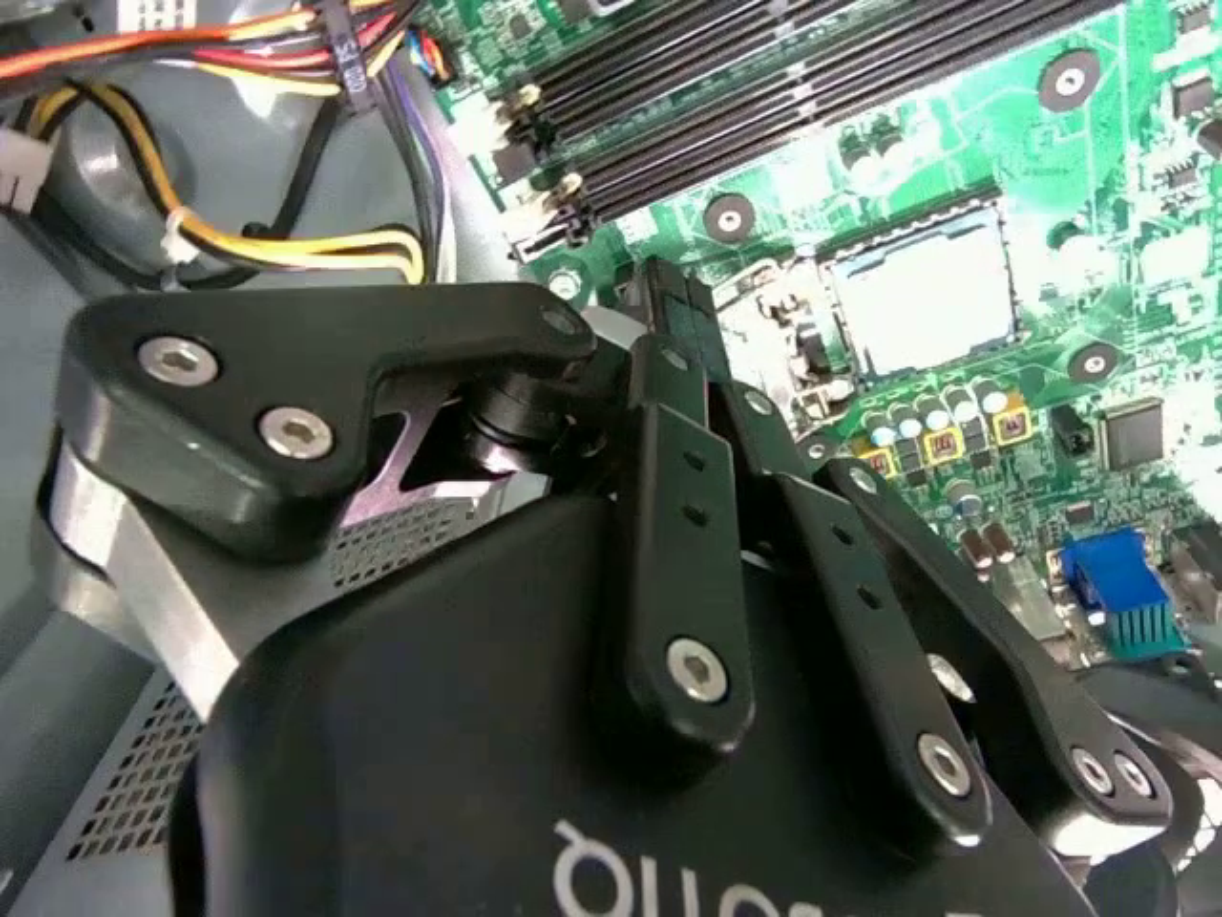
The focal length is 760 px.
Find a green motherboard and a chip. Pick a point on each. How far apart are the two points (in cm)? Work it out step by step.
Green motherboard: pixel (995, 237), depth: about 17.4 cm
Chip: pixel (1135, 425), depth: about 20.6 cm
Difference in the image plane: about 6.9 cm
Depth difference = 20.6 - 17.4 = 3.2 cm
Total distance = sqrt(difference in the image plane^2 + depth difference^2) = sqrt(6.9^2 + 3.2^2) = 7.6 cm
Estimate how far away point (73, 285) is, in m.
0.192
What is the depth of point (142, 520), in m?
0.070
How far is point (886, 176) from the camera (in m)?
0.171
